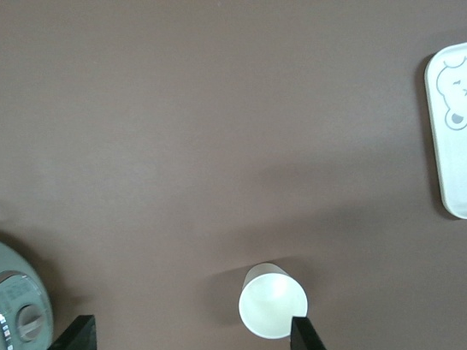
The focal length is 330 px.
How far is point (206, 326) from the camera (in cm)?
46.4
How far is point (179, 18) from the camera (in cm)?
42.2
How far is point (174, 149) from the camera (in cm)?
43.9
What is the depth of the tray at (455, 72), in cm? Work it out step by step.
True size ≈ 21.5 cm
Opposite edges: (455, 45), (455, 215)
Size in the image = 215 − 45 = 170 px
Depth = focal length × true size / size in the image = 330 × 21.5 / 170 = 41.7 cm
